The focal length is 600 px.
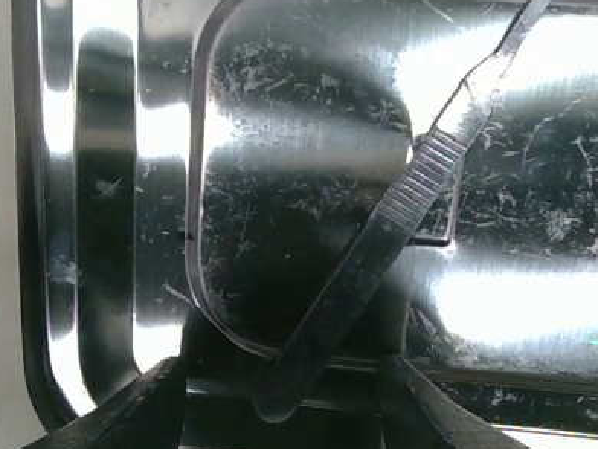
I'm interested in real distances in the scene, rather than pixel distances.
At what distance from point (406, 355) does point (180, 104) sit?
3.04 inches

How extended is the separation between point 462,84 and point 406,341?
2.32 inches

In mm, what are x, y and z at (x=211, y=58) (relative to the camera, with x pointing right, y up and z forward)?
(-19, 35, 130)

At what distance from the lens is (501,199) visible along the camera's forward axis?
5.14 inches

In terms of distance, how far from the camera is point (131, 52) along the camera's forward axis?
0.131 meters

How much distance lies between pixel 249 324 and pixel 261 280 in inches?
0.45

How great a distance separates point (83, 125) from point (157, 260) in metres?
0.034

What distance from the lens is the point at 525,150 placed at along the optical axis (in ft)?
0.420

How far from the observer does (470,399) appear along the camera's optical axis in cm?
13.9

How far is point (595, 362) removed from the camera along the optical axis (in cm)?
13.5

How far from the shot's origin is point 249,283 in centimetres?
13.9

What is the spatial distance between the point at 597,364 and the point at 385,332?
5.1 centimetres

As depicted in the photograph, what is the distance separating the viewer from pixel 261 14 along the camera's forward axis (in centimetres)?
12.7

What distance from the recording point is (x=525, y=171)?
129 mm

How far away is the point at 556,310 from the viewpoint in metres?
0.134

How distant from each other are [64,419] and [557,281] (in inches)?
4.82

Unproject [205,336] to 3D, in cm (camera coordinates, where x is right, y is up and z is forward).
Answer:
(-2.3, -2.7, 14.3)

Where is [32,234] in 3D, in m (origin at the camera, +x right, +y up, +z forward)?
(-0.061, -0.002, 0.137)
